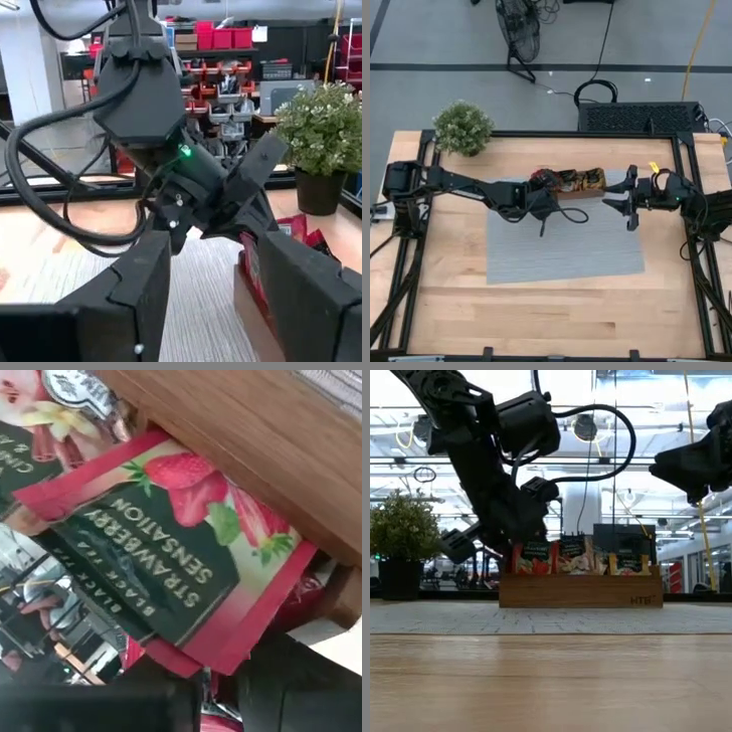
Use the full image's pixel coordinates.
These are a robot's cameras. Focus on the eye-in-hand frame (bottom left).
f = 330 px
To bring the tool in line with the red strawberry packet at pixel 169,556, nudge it left.
